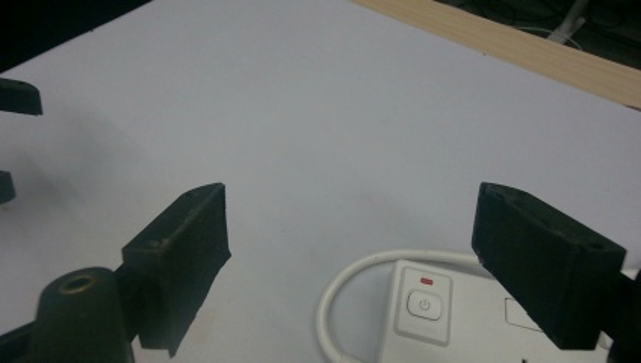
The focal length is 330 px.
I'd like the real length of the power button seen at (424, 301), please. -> 2 centimetres
